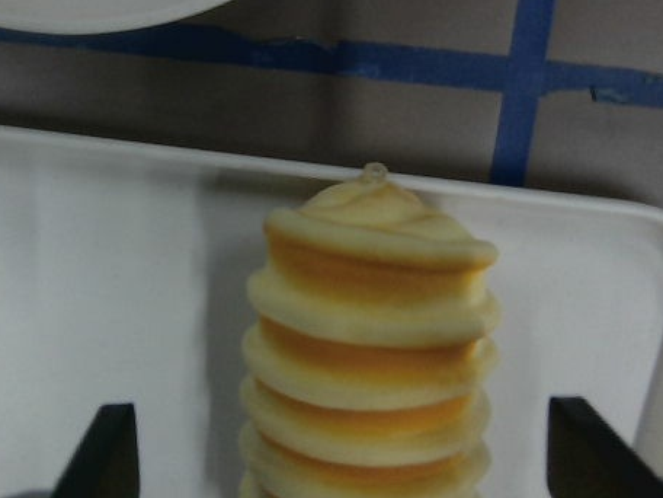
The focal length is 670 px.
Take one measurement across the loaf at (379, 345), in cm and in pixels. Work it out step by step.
Actual span ≈ 6.4 cm
Endpoints: (245, 340), (494, 351)
Apparent span = sqrt((494 - 245)^2 + (351 - 340)^2) = 249 px
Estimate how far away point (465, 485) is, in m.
0.164
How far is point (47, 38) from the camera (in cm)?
18.6
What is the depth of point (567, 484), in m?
0.135
